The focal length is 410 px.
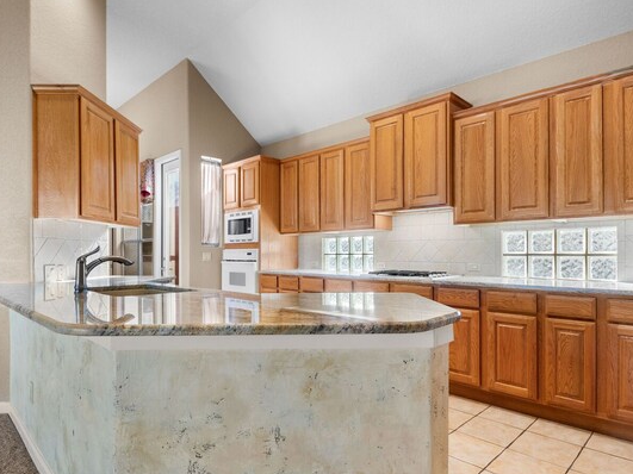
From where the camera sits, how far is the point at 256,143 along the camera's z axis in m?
6.10

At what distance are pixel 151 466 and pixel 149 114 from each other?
5.96 m

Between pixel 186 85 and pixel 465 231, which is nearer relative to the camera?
pixel 465 231

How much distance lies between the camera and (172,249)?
5.75m

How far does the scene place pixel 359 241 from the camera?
15.7 feet

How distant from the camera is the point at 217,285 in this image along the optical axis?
18.3 ft

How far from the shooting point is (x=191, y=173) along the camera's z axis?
17.6 feet

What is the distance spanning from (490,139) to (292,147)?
9.68ft

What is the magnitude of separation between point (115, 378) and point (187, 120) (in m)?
4.74

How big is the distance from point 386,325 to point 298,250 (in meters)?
4.45

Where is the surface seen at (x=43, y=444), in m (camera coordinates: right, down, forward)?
(-1.31, 1.01, 1.98)

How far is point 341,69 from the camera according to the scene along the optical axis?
14.6 feet

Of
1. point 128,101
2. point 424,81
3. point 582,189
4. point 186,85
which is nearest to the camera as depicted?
point 582,189

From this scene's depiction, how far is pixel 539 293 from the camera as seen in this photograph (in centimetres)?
267

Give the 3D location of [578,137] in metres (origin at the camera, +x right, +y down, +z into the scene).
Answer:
(1.84, -0.69, 2.83)

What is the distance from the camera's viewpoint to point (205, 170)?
5589mm

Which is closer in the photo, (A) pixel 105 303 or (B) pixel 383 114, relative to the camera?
(A) pixel 105 303

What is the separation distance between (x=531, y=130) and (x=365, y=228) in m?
1.82

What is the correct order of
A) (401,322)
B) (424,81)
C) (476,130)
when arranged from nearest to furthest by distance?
(401,322), (476,130), (424,81)

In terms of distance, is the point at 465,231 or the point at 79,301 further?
the point at 465,231

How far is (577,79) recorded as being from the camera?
3.11 meters

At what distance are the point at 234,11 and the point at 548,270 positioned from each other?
404 cm

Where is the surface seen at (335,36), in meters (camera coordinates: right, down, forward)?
(0.20, -1.99, 4.15)
